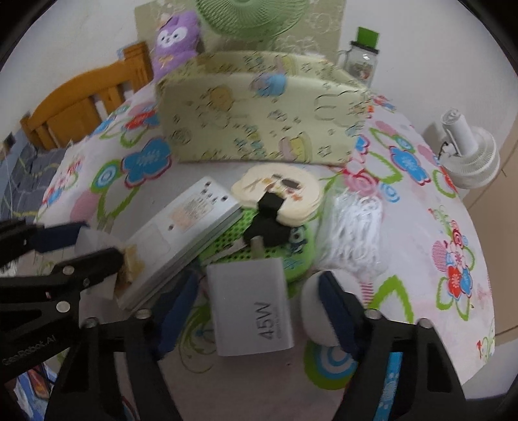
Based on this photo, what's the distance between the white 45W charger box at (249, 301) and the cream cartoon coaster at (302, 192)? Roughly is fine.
98 mm.
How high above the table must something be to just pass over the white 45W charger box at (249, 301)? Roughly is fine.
32 mm.
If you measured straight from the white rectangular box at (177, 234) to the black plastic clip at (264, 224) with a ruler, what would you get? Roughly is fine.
65 mm.
